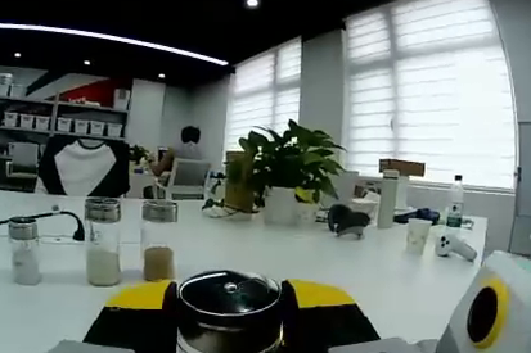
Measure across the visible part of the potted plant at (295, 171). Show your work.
True span ≈ 30.4 cm
Edge pixels: (249, 184), (335, 160)
Span in pixels = √((335 − 249)² + (184 − 160)²) = 89 px
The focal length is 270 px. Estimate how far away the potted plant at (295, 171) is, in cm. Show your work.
Depth = focal length × true span ÷ span in pixels = 270 × 30.4 ÷ 89 = 92.2 cm
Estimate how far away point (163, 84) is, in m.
5.263
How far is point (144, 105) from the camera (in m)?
5.034
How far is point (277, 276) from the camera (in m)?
0.440
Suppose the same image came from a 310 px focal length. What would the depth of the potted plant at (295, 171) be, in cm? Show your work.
Depth = focal length × true span ÷ span in pixels = 310 × 30.4 ÷ 89 = 105.9 cm
